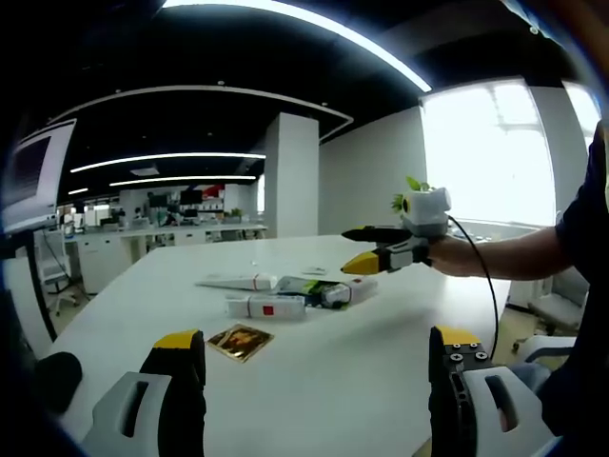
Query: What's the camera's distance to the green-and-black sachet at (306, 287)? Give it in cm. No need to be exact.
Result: Somewhere near 39 cm.
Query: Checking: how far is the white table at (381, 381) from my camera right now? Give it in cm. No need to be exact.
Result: I'd say 15 cm.
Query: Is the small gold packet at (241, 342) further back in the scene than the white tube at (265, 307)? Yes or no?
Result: No.
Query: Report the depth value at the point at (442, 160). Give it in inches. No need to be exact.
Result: 76 in or so.
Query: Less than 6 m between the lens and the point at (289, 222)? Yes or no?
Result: Yes.
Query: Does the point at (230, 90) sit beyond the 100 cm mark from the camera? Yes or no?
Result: Yes.
